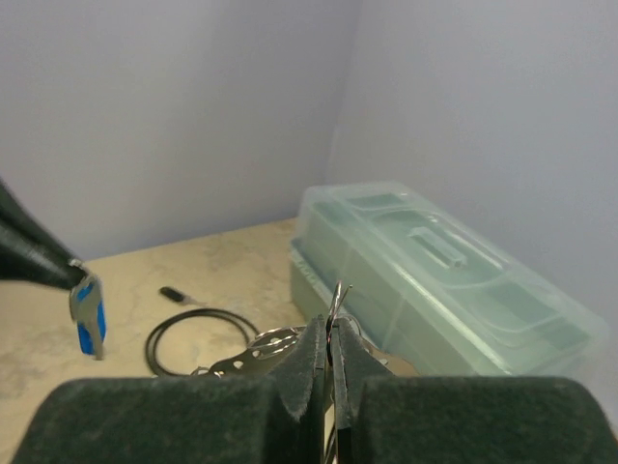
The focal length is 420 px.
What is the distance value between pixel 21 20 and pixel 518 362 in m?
0.719

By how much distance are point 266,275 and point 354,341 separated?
0.688 m

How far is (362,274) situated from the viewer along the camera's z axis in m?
0.525

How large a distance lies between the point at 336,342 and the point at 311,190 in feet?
1.768

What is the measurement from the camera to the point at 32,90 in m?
0.614

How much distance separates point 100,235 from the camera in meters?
0.770

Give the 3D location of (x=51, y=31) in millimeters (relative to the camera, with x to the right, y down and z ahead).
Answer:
(-351, -274, 595)

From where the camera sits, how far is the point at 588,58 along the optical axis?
1.799 feet

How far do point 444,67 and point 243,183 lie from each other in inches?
17.96

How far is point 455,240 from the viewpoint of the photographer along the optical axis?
557 millimetres

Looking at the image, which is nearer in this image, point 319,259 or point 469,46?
point 319,259

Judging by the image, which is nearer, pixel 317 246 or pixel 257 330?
pixel 317 246

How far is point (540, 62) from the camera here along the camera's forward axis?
600 mm

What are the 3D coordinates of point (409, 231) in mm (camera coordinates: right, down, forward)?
(138, -1, 566)

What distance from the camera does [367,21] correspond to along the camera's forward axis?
2.804ft

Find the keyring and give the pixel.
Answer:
[248,361]

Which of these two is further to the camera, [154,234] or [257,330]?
[154,234]

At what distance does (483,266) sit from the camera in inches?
20.05
